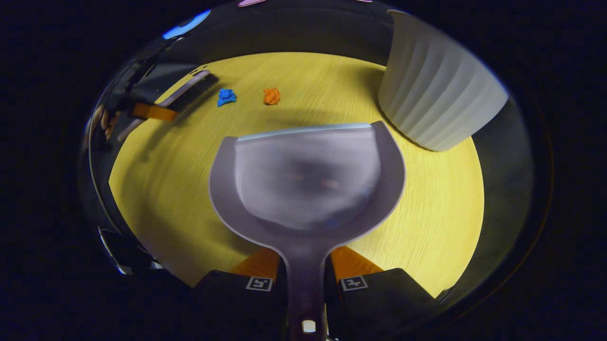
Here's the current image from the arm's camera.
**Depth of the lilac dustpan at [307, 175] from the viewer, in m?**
Around 0.165 m

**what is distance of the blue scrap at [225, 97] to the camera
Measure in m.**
Around 0.238 m

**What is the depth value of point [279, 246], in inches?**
Around 4.5 in

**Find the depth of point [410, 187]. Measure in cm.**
Around 17.2 cm

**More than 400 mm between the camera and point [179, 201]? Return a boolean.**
False

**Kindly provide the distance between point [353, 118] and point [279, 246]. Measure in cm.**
Around 22.4 cm

